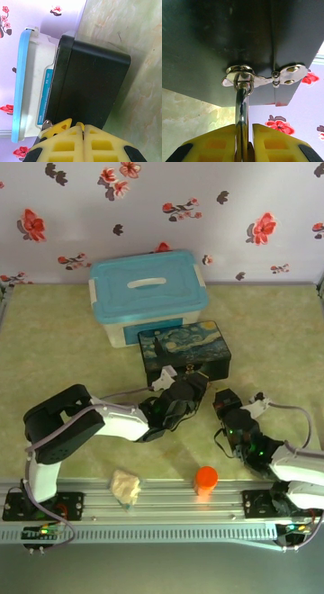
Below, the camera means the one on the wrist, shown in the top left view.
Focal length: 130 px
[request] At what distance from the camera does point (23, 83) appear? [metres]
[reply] approx. 0.303 metres
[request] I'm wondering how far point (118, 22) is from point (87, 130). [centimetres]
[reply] approx. 24.9 centimetres
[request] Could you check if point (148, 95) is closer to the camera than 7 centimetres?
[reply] nope
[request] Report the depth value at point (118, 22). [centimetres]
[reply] approx. 26.7 centimetres
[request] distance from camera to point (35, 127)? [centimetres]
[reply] approx. 38.9 centimetres
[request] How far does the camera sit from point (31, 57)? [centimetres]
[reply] approx. 29.9 centimetres
